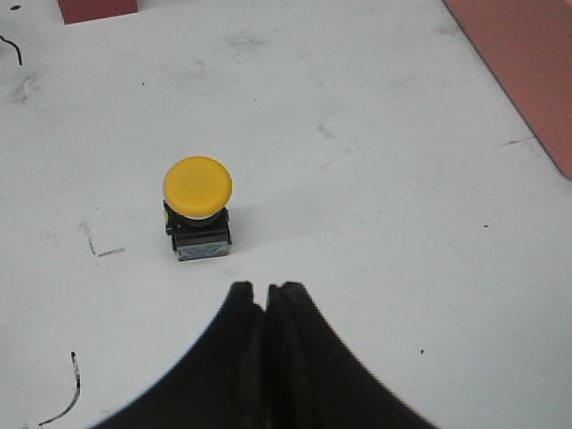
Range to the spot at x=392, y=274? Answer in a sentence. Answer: I'd say 36.9cm.
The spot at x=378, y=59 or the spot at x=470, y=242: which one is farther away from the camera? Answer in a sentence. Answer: The spot at x=378, y=59 is more distant.
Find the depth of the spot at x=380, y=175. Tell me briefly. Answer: Roughly 40.3cm from the viewpoint.
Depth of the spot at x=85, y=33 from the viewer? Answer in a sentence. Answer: I'd say 43.1cm.
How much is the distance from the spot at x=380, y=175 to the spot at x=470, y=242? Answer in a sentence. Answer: I'd say 7.7cm.
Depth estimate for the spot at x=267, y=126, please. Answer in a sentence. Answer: Its depth is about 41.2cm.
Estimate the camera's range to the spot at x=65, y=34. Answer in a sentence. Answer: That's 42.8cm.
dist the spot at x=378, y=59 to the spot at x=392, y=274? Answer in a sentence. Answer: I get 18.7cm.
